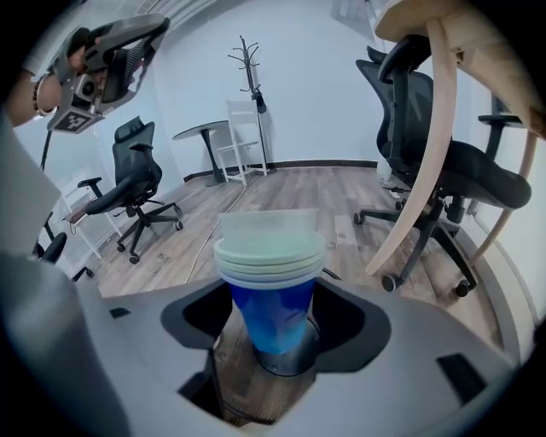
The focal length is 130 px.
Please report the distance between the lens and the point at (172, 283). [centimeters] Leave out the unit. 45.9
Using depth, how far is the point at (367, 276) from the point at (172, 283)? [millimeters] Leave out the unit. 819
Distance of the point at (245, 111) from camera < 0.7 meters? no
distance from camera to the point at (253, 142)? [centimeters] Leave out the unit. 132.4
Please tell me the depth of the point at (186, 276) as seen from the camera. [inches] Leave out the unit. 19.4
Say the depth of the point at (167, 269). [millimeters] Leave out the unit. 532
